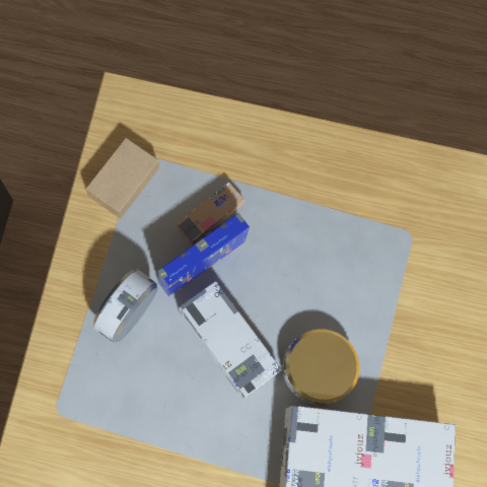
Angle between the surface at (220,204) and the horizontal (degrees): 0
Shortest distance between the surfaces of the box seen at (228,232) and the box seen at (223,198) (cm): 1.4
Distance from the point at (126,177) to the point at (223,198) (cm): 12.2
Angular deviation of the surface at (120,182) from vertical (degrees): 90
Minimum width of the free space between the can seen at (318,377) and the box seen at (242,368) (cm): 0.5
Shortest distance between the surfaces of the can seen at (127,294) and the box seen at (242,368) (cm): 3.2
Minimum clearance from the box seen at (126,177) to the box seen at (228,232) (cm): 9.3
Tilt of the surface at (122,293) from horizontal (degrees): 6
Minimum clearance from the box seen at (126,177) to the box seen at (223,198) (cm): 6.2
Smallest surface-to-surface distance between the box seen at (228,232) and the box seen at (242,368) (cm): 2.2
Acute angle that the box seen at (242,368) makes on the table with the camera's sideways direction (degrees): 53
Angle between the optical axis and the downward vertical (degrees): 15
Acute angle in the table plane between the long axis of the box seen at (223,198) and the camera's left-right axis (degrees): 41
